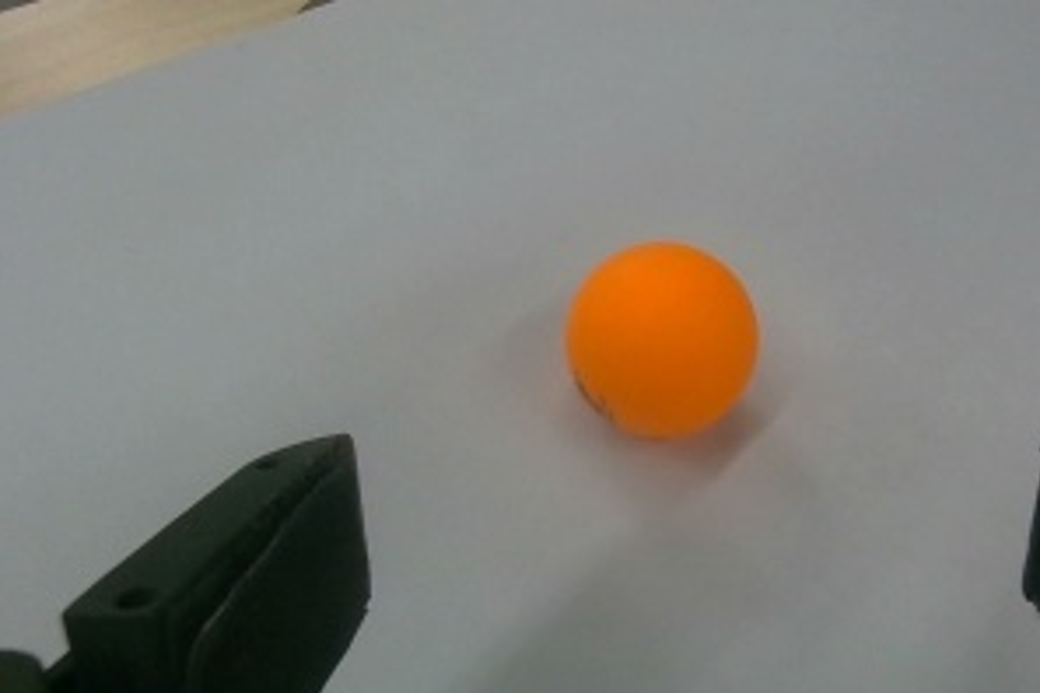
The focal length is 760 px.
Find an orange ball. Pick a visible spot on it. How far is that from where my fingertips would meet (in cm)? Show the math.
Where the fingertips would meet: pixel (685, 470), depth ~ 11.4 cm
Orange ball: pixel (663, 327), depth ~ 14.3 cm
Forward = object depth - fingertip depth = 14.3 - 11.4 = 2.9 cm
Right of the fingertips ~ -0.2 cm
Down from the fingertips ~ -2.5 cm
Distance = sqrt(forward**2 + right**2 + down**2) = sqrt(2.9**2 + (-0.2)**2 + (-2.5)**2) = 3.8 cm
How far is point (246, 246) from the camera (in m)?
0.195
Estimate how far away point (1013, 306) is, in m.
0.199
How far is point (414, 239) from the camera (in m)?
0.201
